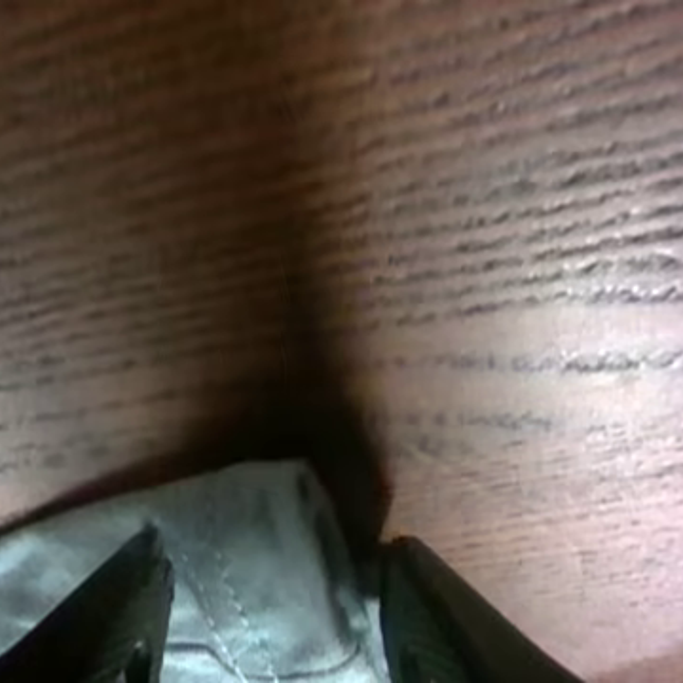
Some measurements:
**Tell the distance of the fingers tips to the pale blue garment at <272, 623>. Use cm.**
Around 1.0 cm.

